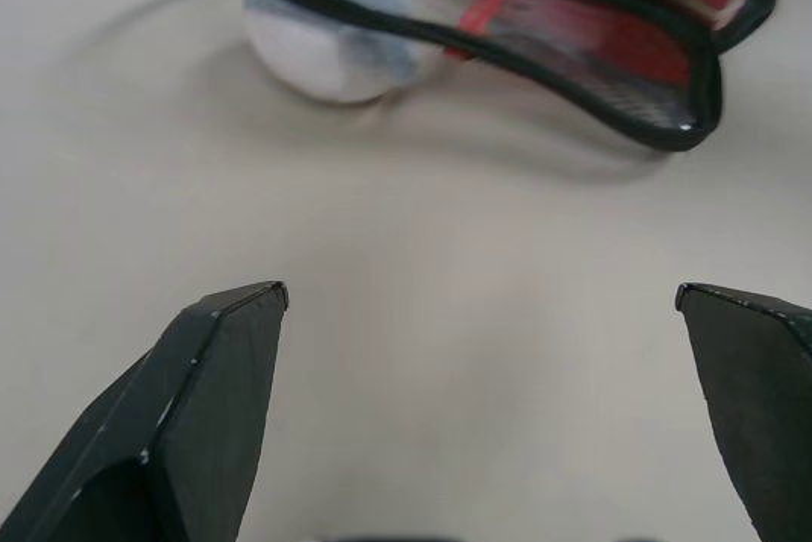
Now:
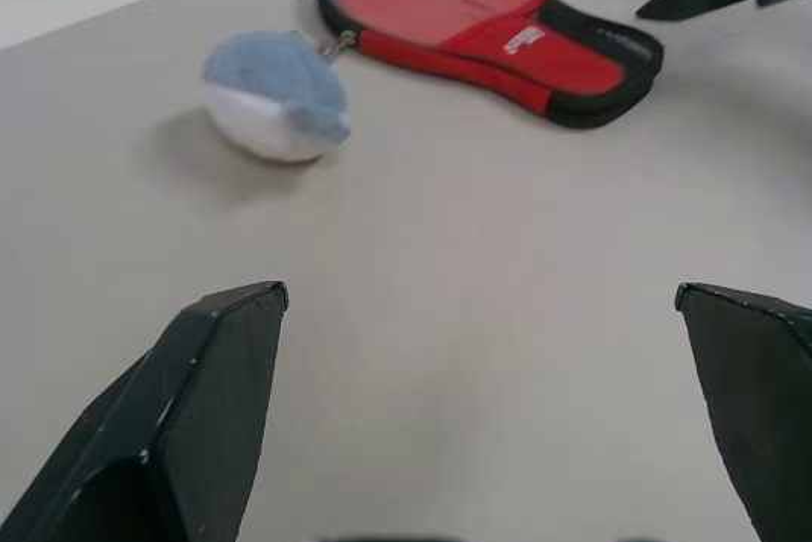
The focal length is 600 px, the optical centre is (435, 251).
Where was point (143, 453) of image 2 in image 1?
on the gripper
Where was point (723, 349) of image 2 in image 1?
on the gripper
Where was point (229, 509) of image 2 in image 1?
on the gripper
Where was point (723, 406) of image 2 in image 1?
on the gripper
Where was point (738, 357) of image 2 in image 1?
on the gripper
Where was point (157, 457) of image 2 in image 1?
on the gripper
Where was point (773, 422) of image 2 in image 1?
on the gripper
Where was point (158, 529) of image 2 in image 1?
on the gripper
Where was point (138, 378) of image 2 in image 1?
on the gripper
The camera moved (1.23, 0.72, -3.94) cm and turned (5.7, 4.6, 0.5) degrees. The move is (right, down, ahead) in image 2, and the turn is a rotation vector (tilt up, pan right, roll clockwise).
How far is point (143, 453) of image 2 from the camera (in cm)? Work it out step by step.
Match in image 1: it moves with the camera, so can't triangulate
Depth by eye ≈ 5.7 cm
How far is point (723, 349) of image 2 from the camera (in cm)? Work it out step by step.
Match in image 1: it moves with the camera, so can't triangulate
Depth by eye ≈ 8.9 cm
